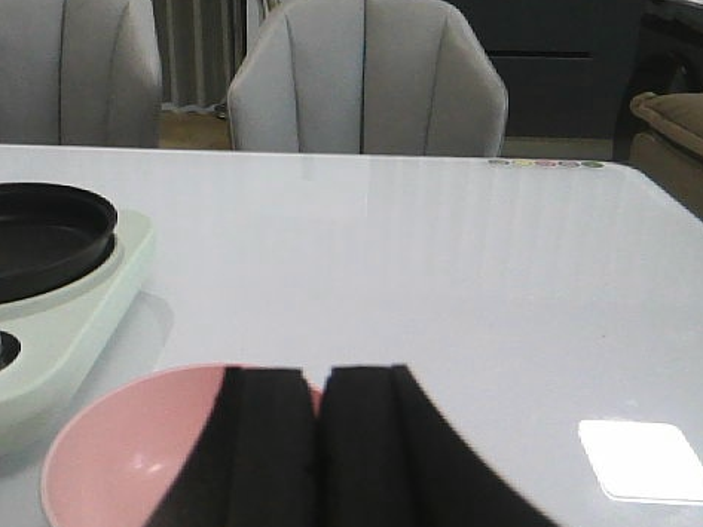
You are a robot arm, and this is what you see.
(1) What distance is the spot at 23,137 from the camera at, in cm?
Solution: About 144.2 centimeters.
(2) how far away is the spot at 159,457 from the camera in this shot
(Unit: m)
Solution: Looks like 0.360 meters.
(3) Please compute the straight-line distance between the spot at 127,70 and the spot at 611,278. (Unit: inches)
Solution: It's about 39.7 inches.
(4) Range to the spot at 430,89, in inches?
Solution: About 50.9 inches from the camera.
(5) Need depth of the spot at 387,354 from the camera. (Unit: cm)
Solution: That's 50.4 centimeters.
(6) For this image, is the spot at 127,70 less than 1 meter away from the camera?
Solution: no
